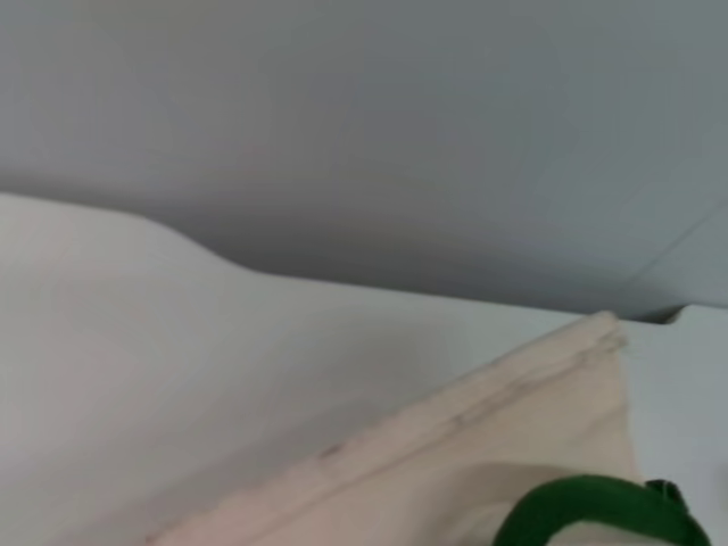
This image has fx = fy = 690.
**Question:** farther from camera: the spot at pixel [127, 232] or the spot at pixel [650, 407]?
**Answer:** It's the spot at pixel [650, 407].

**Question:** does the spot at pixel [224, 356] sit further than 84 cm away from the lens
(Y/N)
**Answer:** N

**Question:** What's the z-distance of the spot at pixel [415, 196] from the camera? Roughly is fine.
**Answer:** 45 cm, roughly.

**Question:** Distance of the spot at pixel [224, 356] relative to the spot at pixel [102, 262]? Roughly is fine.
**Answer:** I'd say 9 cm.

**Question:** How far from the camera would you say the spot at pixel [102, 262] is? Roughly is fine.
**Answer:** It's 40 cm away.

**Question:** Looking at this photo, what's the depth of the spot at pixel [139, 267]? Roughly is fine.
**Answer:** Maybe 41 cm.

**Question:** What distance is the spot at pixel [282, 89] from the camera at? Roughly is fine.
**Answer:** It's 37 cm away.

